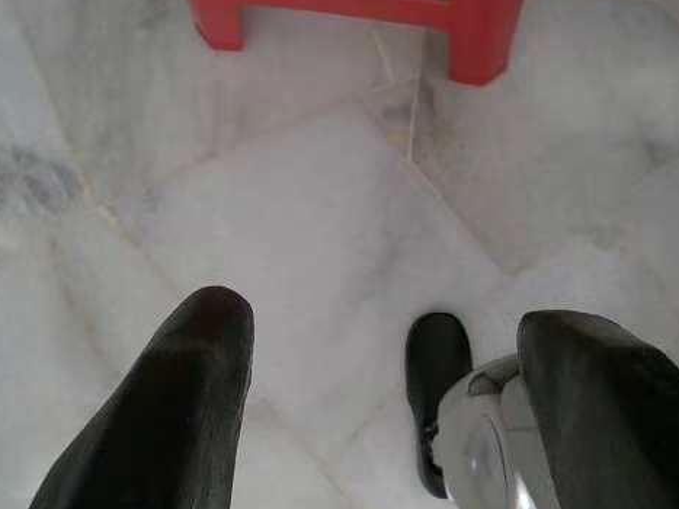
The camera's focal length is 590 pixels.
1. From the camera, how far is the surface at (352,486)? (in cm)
around 64 centimetres
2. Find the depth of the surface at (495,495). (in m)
around 0.28 metres
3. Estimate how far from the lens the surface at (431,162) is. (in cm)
around 65 centimetres
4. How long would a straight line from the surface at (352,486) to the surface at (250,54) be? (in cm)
around 49 centimetres
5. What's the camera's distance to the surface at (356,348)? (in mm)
around 645 millimetres
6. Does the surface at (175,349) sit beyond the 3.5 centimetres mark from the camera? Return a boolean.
true
